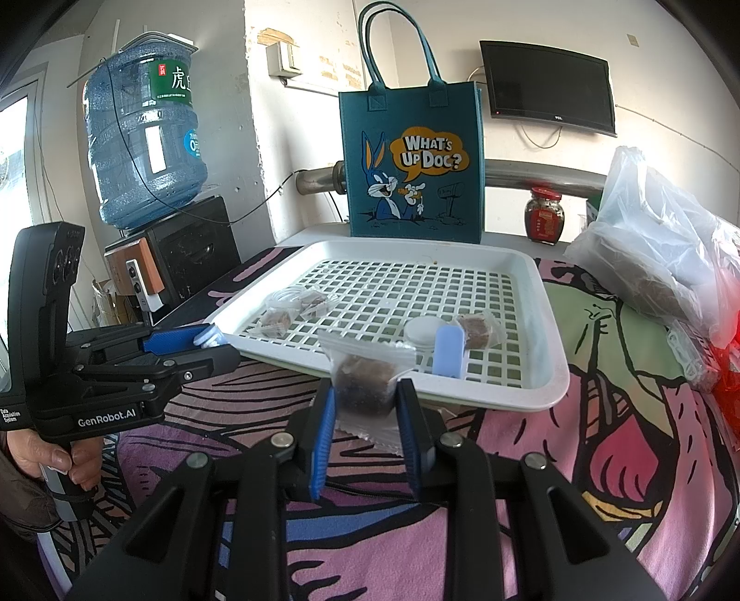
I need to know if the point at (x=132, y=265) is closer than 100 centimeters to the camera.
Yes
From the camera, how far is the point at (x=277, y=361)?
19.7 centimeters
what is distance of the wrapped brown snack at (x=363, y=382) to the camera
11.0 centimeters
